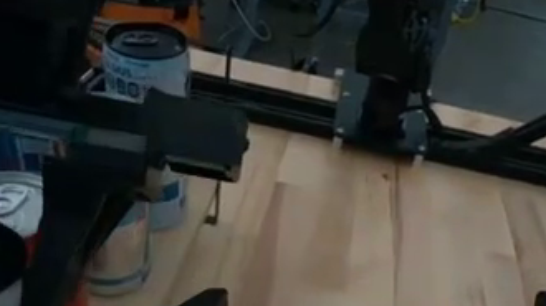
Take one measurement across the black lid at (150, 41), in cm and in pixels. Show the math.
True span ≈ 5.2 cm
Edges: (105, 41), (186, 41)
Span in the image = 186 − 105 = 81 px
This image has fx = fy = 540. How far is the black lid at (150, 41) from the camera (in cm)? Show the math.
Distance = focal length × true span ÷ span in the image = 540 × 5.2 ÷ 81 = 34.7 cm
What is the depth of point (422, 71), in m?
0.656
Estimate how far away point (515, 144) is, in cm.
69.6
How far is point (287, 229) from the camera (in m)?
0.551
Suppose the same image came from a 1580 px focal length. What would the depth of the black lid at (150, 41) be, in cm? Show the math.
Distance = focal length × true span ÷ span in the image = 1580 × 5.2 ÷ 81 = 101.4 cm
